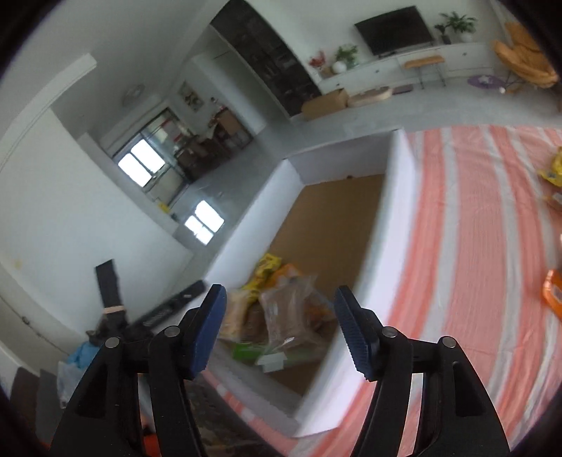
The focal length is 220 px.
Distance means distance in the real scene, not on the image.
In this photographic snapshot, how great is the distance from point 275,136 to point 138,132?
3286mm

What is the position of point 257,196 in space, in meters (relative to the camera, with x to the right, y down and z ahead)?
(-0.046, -0.082, 0.484)

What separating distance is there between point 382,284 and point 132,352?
0.235 m

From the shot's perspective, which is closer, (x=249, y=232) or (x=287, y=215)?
(x=249, y=232)

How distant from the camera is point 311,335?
0.279m

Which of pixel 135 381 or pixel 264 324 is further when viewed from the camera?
pixel 264 324

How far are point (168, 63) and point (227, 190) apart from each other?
2869 millimetres

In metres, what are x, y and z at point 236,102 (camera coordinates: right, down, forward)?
(-0.818, -2.571, 3.656)

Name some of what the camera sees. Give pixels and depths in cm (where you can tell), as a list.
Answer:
- orange pack (553, 292)
- clear bag (292, 313)
- box (390, 211): 23.8 cm
- pink-and-white striped cloth (474, 246)

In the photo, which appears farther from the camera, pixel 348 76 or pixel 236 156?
pixel 236 156

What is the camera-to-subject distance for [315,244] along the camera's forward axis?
1.383 feet

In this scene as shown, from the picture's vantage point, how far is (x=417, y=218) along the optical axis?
0.309 meters

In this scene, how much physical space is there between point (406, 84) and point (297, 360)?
2.866 metres

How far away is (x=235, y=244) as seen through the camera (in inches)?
17.37

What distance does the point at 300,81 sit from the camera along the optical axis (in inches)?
102.78

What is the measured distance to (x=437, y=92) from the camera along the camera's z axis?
1393 millimetres

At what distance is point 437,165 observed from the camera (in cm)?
33.9

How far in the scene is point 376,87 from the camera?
205.8 cm
